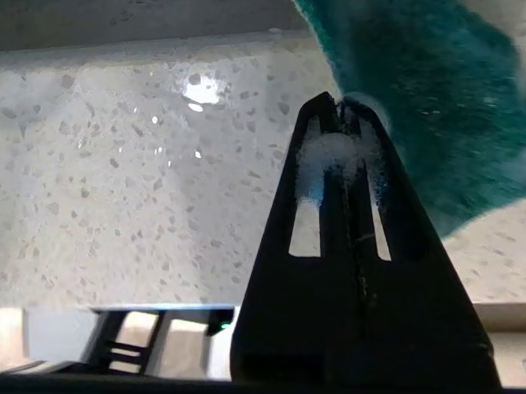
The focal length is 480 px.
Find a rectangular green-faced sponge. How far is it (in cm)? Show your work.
Location: (416, 48)
Edge pixels: (347, 97), (490, 23)
Size in the image = sqrt((490 - 347)^2 + (97 - 23)^2) = 161 px
True size: about 4.4 cm
Distance from the camera = focal length * true size / size in the image = 480 * 4.4 / 161 = 13.1 cm
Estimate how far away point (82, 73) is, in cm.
15.4
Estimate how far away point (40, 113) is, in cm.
15.9
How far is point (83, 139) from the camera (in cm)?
16.1
